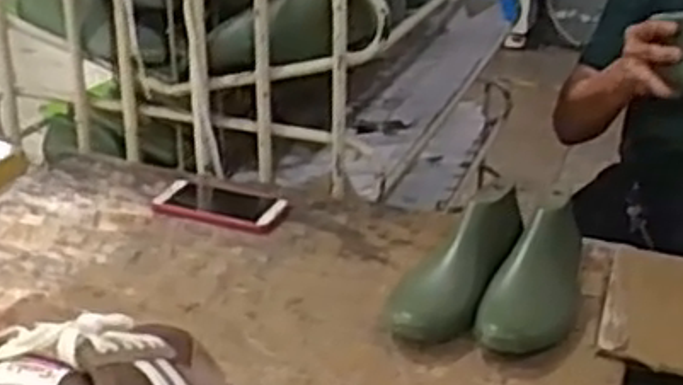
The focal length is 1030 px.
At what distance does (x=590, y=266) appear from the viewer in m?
1.20

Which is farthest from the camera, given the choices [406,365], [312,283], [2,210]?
[2,210]

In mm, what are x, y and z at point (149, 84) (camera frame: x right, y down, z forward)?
(-257, -145, 1426)

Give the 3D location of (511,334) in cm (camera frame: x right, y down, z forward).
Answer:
(17.2, 14.3, 102.7)

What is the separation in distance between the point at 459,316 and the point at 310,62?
17.08 inches

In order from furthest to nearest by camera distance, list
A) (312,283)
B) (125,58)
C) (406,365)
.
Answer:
(125,58) > (312,283) > (406,365)

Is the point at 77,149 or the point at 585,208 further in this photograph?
the point at 585,208

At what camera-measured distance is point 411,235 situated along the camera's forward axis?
49.81 inches

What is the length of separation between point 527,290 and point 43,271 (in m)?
0.53

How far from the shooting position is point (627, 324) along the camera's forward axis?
1073 millimetres

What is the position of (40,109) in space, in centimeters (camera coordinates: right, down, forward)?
(-44.9, -12.2, 159.7)

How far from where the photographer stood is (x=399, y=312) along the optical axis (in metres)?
1.05

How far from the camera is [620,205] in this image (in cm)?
165.5

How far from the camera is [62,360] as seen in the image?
552 mm

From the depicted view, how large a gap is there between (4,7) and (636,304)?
0.92 m

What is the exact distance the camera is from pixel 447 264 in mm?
1091

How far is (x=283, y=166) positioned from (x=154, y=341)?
1.05 metres

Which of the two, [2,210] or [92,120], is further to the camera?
[92,120]

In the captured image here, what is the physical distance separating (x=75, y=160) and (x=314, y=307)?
0.49 m

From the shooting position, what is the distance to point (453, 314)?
1047mm

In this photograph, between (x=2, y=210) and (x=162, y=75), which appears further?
(x=162, y=75)

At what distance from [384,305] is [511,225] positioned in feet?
0.57

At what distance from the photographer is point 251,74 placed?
1.37 m
